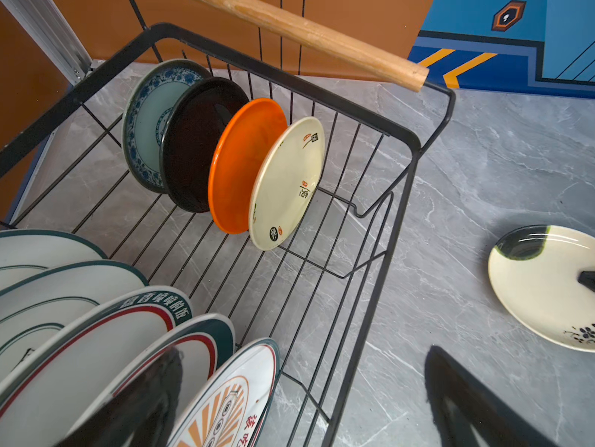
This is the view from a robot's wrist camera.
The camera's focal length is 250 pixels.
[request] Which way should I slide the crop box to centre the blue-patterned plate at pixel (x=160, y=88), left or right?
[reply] left
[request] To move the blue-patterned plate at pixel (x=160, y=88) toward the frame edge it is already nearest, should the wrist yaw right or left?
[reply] right
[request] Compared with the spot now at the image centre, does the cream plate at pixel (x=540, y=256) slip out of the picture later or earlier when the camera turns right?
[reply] later
